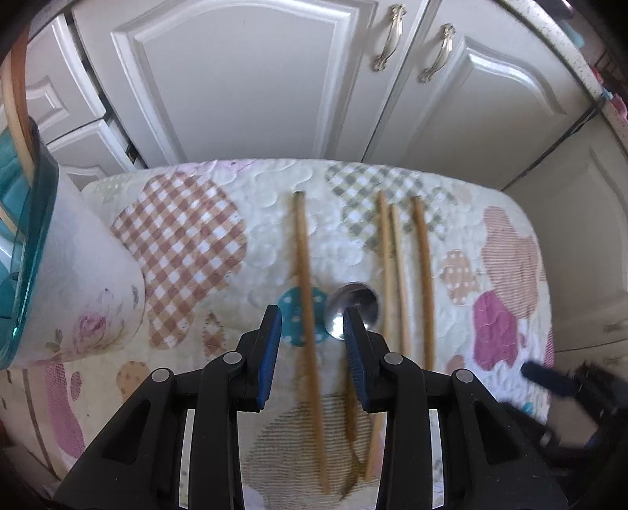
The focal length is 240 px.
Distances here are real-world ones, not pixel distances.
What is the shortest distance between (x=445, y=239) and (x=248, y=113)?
1.047 ft

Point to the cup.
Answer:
[67,283]

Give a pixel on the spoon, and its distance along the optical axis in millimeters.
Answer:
[356, 294], 151 millimeters

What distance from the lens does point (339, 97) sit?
0.296 metres

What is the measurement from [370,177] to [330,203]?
0.049 metres

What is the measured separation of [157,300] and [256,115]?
301mm

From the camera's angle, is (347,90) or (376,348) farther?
(347,90)

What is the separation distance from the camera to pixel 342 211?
189 millimetres

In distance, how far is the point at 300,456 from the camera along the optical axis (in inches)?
4.96

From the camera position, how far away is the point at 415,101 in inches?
11.50

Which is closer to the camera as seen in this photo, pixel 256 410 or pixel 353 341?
pixel 256 410

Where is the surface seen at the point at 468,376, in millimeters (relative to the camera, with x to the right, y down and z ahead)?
(54, 41, 62)

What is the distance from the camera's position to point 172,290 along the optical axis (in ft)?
0.509

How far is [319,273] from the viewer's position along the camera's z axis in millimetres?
172

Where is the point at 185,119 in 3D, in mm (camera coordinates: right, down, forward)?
(-198, -218, 303)

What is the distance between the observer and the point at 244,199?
0.600ft

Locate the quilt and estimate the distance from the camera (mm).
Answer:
(188,235), 169 mm

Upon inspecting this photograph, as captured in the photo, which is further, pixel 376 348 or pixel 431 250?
pixel 431 250

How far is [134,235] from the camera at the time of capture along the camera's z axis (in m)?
0.164

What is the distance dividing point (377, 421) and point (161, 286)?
7.25 inches
